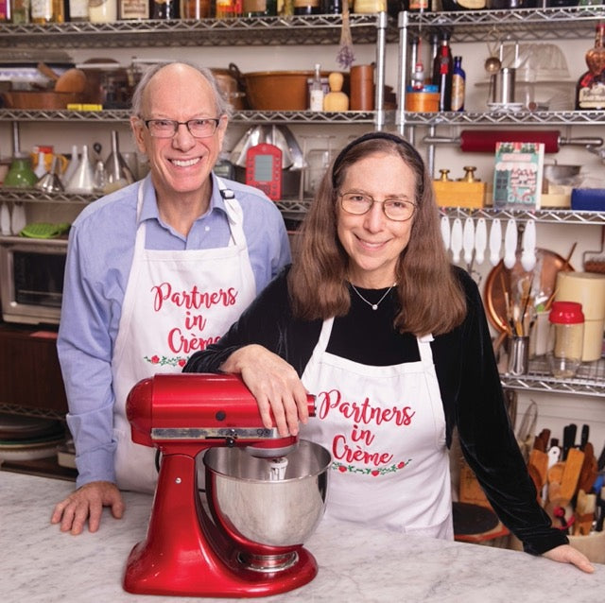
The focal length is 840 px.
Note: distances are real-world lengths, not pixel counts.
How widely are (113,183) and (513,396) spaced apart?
1.60 meters

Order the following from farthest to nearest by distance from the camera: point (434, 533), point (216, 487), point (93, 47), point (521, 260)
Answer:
point (93, 47) > point (521, 260) > point (434, 533) > point (216, 487)

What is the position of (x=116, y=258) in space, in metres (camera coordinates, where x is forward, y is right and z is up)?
(1.77, -0.39, 0.09)

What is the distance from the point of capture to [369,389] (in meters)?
1.56

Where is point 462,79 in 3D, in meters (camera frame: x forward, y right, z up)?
(2.69, 0.51, 0.71)

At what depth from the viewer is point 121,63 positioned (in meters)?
3.26

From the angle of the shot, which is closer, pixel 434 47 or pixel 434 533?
pixel 434 533

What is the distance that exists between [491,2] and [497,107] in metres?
0.32

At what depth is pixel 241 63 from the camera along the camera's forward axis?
3.15 m

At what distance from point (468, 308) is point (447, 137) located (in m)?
1.48

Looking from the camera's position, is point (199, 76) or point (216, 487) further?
point (199, 76)

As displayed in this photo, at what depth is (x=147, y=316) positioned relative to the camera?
70.9 inches

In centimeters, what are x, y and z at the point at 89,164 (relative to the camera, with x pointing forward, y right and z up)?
(309, -78, 50)

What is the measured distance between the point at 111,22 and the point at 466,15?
1223 millimetres

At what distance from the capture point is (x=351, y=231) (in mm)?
1505

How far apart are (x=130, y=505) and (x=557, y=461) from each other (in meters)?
1.69

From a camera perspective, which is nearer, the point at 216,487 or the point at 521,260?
the point at 216,487

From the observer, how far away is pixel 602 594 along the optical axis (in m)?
1.19

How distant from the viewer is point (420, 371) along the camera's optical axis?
156 cm

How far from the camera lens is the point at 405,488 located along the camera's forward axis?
1.58m

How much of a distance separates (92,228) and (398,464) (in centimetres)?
78

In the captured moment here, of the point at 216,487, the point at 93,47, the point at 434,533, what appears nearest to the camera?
the point at 216,487

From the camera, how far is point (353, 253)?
5.01 feet
